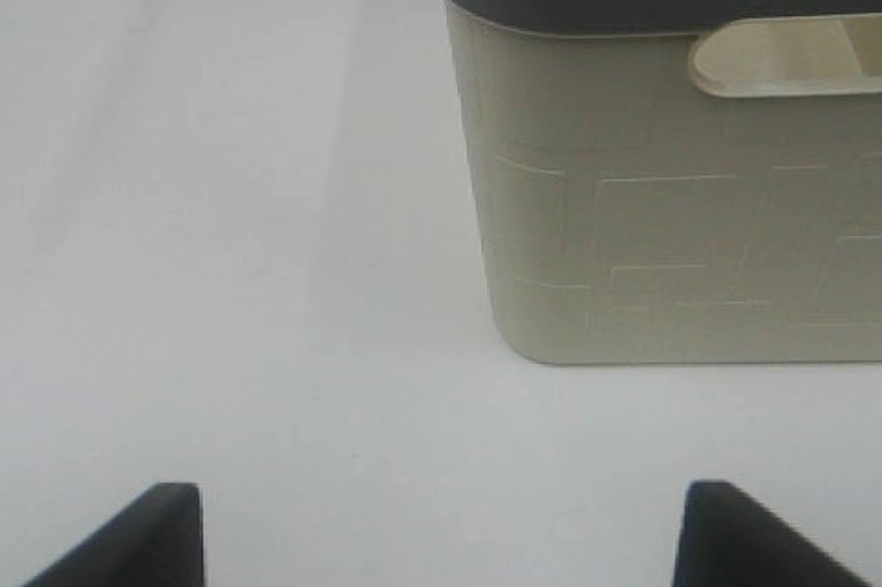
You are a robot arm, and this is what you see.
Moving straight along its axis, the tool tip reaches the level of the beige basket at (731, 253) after 23.9 cm.
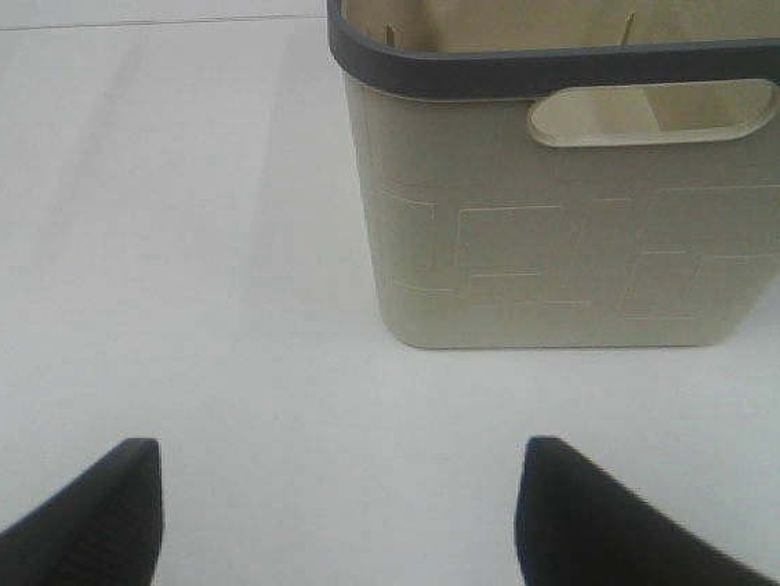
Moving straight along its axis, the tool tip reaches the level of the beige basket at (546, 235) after 22.7 cm.
